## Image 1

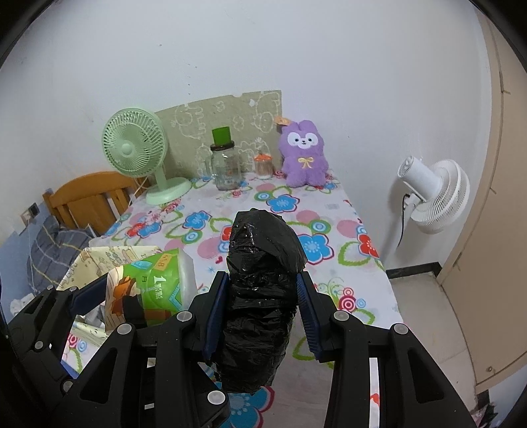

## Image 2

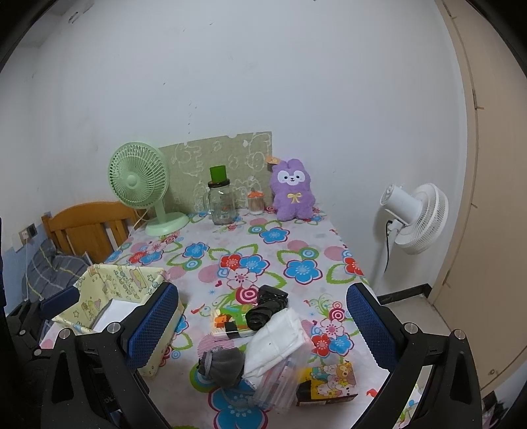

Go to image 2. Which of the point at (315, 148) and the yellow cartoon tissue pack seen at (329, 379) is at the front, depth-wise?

the yellow cartoon tissue pack seen at (329, 379)

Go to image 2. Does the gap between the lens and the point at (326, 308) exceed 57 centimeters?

no

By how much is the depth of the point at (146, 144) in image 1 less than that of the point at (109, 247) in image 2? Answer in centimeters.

38.7 centimeters

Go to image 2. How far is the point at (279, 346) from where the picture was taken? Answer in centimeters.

~20.2 centimeters

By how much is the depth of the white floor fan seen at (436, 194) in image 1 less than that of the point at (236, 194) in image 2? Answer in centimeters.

27.0 centimeters

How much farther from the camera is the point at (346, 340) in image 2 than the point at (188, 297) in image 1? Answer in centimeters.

13.8 centimeters

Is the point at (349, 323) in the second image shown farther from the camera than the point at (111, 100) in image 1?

no

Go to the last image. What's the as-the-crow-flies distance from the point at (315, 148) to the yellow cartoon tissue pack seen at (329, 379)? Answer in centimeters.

~70.2 centimeters

